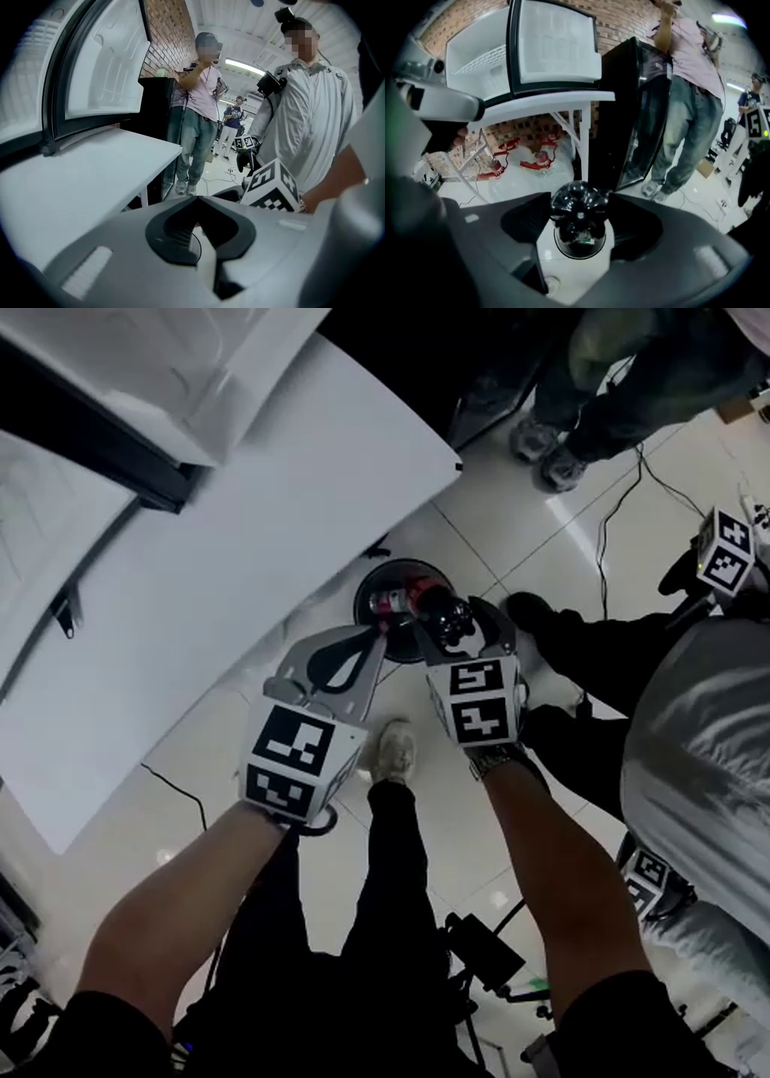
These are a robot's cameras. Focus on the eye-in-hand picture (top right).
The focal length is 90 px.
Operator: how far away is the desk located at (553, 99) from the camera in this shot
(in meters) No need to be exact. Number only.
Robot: 0.13
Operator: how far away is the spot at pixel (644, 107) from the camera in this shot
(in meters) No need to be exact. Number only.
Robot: 0.38
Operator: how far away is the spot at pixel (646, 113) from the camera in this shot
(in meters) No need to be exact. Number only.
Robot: 0.41
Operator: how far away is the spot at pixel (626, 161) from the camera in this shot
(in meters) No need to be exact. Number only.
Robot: 0.54
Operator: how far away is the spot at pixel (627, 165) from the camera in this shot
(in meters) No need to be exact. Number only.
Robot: 0.57
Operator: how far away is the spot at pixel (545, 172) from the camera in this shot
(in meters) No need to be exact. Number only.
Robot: 0.38
